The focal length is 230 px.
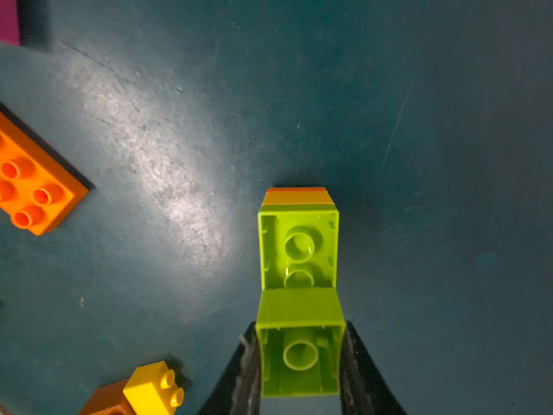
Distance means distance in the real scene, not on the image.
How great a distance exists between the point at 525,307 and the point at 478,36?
0.170m

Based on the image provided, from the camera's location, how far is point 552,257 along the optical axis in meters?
0.141

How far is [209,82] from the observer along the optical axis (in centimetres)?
12.0

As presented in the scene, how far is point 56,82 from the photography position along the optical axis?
0.122m

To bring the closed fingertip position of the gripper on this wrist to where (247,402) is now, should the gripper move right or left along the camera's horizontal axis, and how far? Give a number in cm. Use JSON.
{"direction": "left", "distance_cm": 1.8}

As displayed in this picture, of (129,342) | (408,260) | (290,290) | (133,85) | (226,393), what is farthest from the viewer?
(129,342)

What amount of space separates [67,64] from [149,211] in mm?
75

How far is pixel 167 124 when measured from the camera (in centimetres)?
12.6

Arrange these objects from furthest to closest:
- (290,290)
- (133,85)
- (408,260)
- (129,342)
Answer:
(129,342) > (408,260) > (133,85) > (290,290)

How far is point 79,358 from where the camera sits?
0.171 metres

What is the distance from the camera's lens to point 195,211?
0.139 metres

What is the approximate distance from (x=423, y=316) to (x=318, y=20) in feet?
0.595

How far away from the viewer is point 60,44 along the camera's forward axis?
11.8 centimetres

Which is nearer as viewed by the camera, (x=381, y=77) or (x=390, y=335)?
(x=381, y=77)

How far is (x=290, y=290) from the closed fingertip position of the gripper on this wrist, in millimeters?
17

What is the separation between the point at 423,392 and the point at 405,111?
0.195 metres

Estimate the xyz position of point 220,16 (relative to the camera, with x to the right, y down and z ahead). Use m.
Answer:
(-0.026, -0.085, 0.112)

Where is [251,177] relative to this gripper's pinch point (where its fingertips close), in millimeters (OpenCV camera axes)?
(-22, -64, 37)

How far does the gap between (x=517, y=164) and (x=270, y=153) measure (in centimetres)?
14.5

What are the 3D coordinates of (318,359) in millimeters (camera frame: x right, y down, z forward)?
(17, 57, 94)

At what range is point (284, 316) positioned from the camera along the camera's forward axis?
0.284ft

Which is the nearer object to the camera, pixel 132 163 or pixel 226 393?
pixel 226 393

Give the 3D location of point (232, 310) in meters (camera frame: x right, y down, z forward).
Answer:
(-0.028, 0.063, 0.157)

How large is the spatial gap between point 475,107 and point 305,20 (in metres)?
0.101

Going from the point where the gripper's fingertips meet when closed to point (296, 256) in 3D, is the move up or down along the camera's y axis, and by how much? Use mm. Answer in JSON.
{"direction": "up", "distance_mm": 29}

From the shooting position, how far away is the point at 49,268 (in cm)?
15.2

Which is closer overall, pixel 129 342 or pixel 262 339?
pixel 262 339
